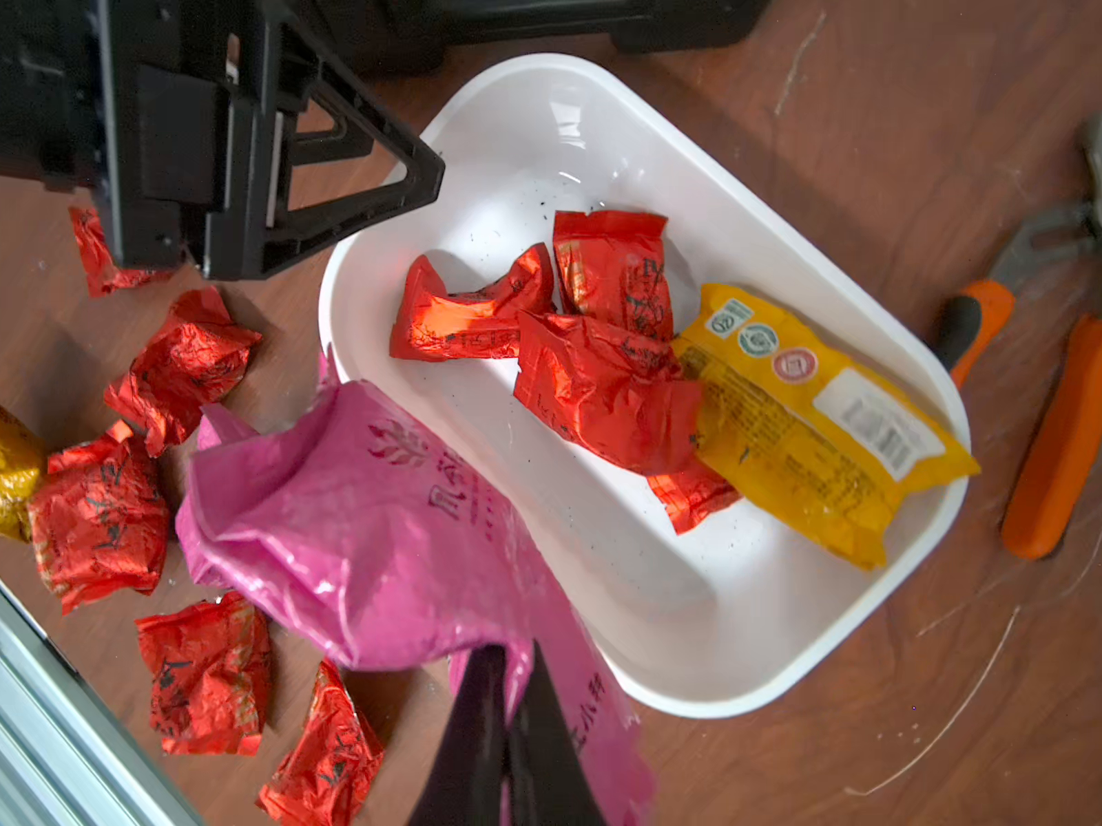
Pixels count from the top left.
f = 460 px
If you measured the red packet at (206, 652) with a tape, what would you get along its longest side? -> 3.1 inches
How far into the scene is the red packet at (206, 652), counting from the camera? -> 9.4 inches
